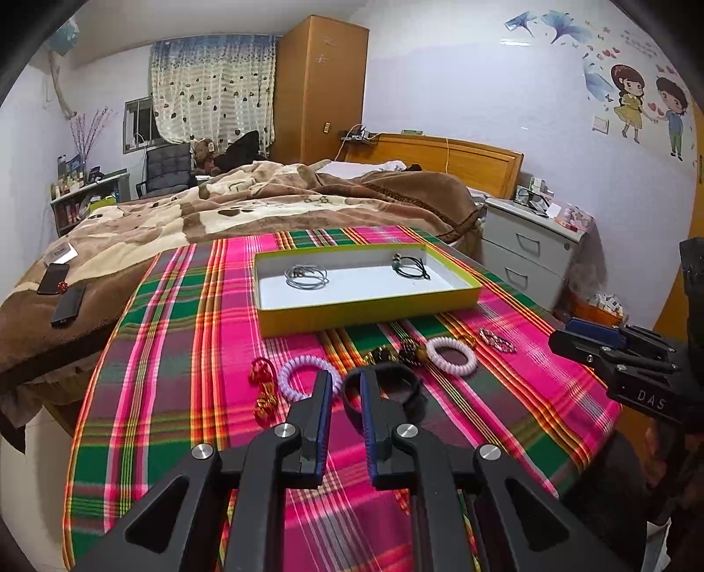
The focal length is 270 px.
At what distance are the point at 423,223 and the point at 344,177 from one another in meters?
0.88

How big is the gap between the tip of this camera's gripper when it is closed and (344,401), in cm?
7.3

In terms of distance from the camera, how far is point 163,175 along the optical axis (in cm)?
178.9

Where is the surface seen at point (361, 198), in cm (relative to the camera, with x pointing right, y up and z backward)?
(5.7, 49.4, -114.8)

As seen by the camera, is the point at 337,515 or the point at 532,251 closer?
the point at 337,515

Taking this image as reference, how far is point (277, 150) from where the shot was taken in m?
2.21

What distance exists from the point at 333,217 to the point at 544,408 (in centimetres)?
80.0

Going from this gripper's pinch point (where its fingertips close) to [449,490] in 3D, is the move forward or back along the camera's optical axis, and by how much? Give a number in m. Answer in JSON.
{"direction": "back", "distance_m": 0.079}

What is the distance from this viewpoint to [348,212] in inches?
36.23

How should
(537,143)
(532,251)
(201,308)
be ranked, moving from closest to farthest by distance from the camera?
1. (201,308)
2. (532,251)
3. (537,143)

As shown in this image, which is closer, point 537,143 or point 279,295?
point 279,295

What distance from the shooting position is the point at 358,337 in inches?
10.83

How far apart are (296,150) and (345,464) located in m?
2.28

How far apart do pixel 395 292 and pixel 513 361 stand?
0.17 metres

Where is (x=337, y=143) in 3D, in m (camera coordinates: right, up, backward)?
(-0.096, 1.363, -1.948)

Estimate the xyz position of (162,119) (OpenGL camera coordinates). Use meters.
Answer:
(-1.684, 1.708, -1.545)

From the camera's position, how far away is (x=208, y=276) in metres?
0.36

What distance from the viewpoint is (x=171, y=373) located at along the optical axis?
0.20 metres

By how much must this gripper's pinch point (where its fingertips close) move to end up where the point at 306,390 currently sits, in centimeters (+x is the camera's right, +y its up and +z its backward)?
(-3.4, -3.3, -8.2)

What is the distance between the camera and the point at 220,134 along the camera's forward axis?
200.1 centimetres

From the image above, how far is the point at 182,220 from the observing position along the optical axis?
0.74 metres

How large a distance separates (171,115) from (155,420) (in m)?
2.76

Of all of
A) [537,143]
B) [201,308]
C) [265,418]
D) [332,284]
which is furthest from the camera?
[537,143]

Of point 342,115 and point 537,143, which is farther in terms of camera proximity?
point 342,115

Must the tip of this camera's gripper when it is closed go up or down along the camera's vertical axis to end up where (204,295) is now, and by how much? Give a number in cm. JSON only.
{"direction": "up", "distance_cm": 5.1}

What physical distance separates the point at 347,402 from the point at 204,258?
0.37 metres

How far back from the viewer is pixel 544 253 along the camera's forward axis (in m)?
0.77
